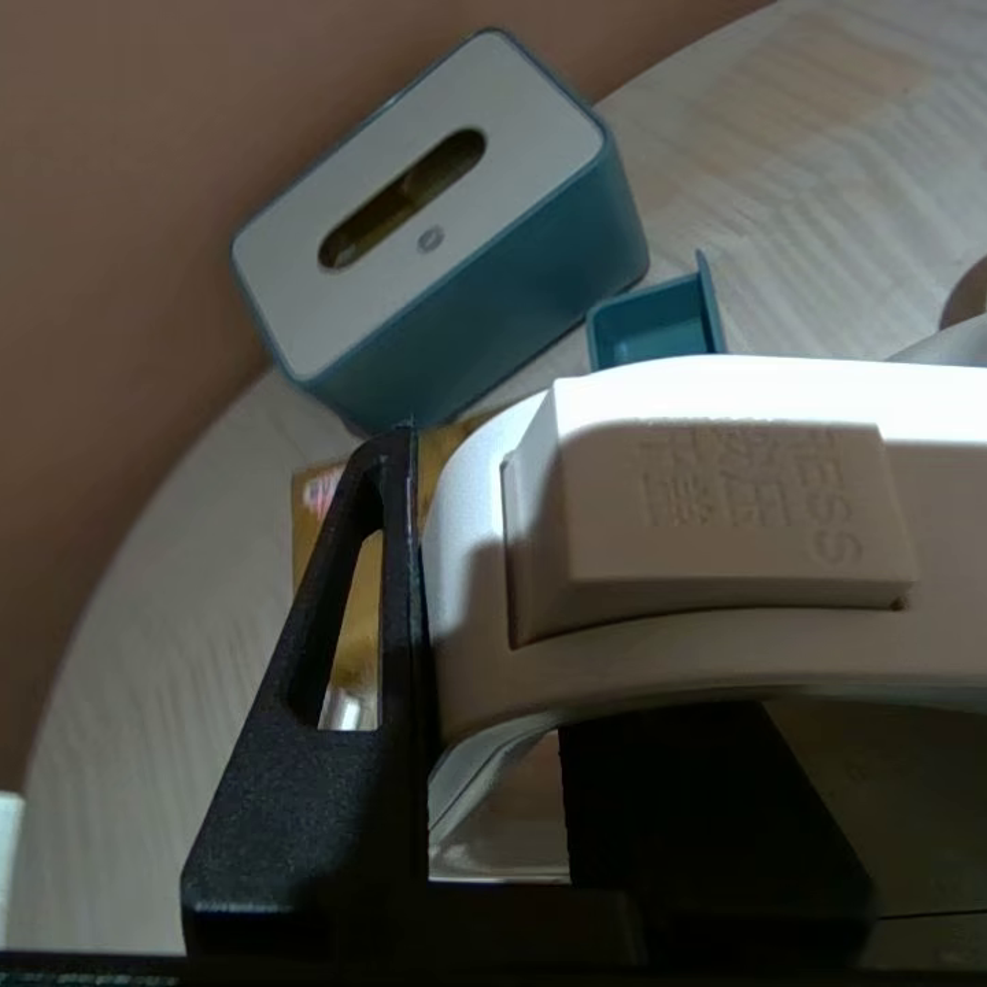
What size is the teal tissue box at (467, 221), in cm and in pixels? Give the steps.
Actual span ≈ 16.9 cm
Edges: (279, 364), (600, 121)
Span in the image = √((600 − 279)² + (364 − 121)²) = 403 px
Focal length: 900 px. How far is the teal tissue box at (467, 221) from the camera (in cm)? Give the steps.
Distance from the camera = focal length × actual span ÷ span in the image = 900 × 16.9 ÷ 403 = 37.7 cm
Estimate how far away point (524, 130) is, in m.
0.381
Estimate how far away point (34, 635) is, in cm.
61.4
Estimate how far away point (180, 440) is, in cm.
54.2
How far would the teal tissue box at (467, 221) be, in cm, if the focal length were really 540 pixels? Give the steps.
Distance from the camera = focal length × actual span ÷ span in the image = 540 × 16.9 ÷ 403 = 22.6 cm
